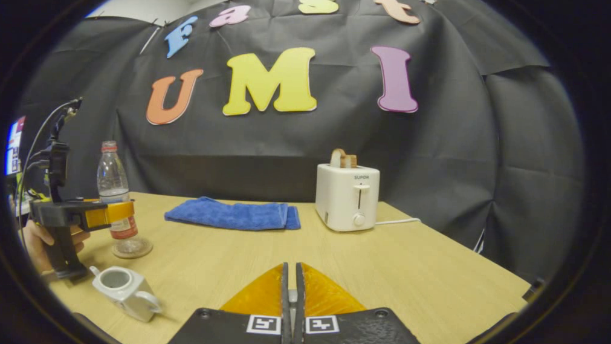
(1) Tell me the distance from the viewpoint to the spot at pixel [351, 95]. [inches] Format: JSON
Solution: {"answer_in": 25.3}
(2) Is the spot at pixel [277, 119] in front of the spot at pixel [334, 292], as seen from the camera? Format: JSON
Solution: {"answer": false}
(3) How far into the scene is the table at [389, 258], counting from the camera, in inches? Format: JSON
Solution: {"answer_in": 12.0}
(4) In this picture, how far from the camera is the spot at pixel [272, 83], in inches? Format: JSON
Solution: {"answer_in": 27.2}
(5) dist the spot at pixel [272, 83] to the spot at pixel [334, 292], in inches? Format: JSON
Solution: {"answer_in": 30.4}
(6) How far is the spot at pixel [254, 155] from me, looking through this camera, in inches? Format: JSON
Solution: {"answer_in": 28.4}
